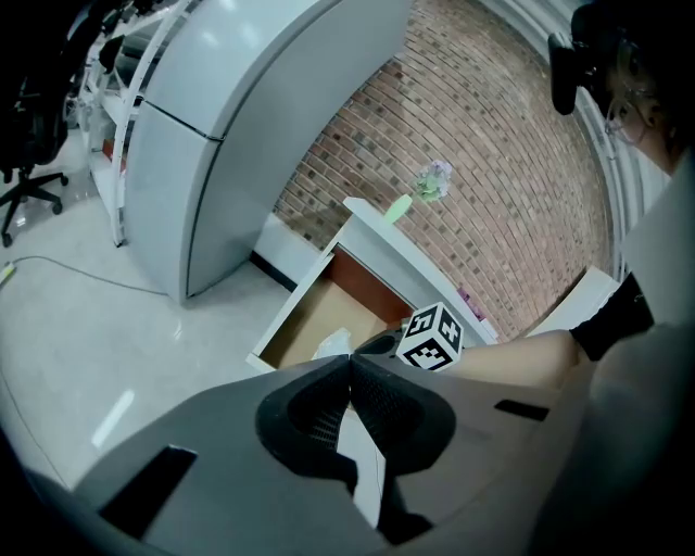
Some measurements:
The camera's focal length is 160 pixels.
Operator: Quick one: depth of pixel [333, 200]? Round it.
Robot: 86cm
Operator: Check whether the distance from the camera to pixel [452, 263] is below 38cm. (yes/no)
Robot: no
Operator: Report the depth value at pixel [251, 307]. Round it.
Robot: 83cm
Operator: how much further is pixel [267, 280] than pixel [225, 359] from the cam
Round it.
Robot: 44cm
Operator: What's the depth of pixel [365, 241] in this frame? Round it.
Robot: 36cm
